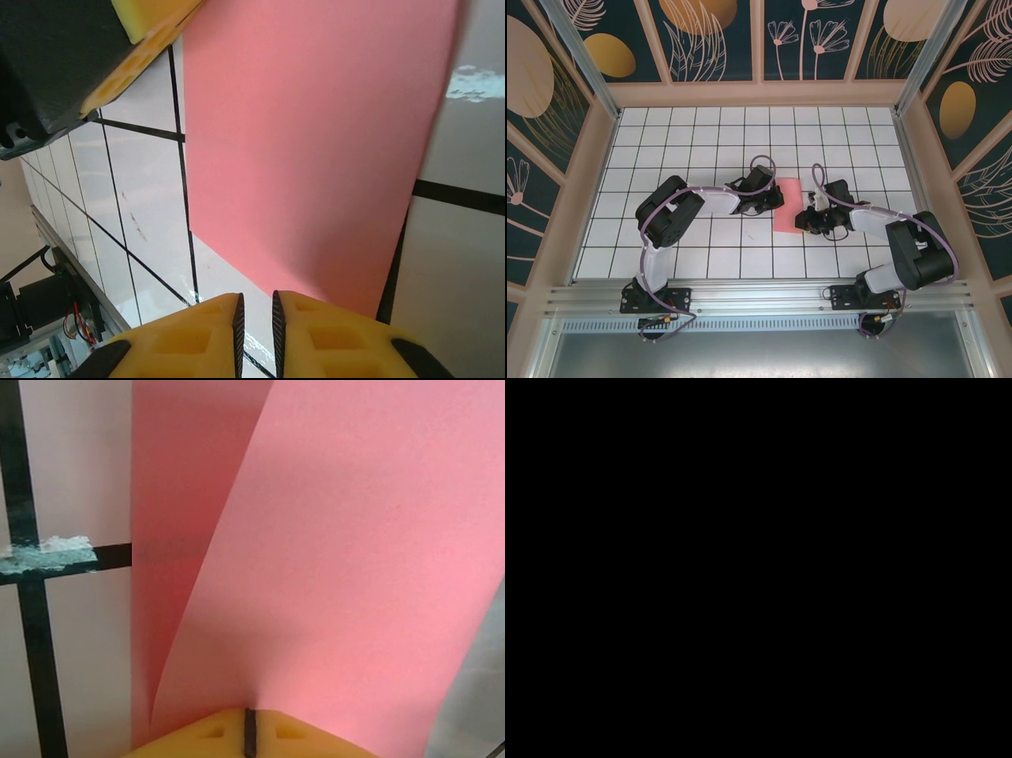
Along the camera's viewing axis, the spot at 52,735 is 0.072 m out.
The distance from the camera to the spot at 185,657 is 0.086 m.
Measured from the camera, the sheet at 383,521 is 0.089 m away.
As the crow flies, the spot at 41,614 to the spot at 69,455 is 0.025 m.
The estimated depth of the spot at 293,530 from the camera is 0.083 m.
